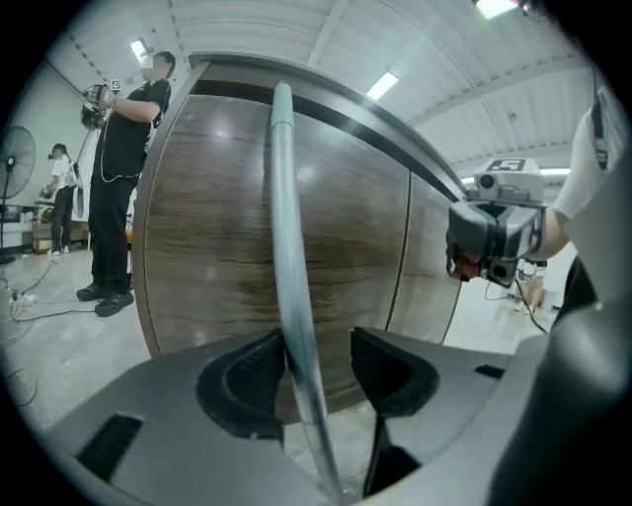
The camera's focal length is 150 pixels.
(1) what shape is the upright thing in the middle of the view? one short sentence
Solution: It's a long, thin cylinder.
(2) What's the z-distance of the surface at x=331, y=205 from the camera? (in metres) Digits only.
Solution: 0.195
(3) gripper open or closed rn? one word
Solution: Open
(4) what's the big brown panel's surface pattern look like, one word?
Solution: Woodgrain
